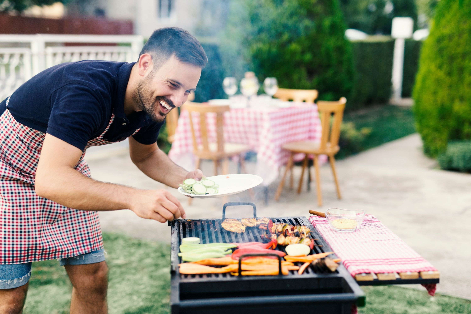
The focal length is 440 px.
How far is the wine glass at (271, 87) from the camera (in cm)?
575.8
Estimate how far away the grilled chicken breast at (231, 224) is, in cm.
195.8
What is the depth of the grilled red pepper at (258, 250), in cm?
167.1
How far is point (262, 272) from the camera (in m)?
1.52
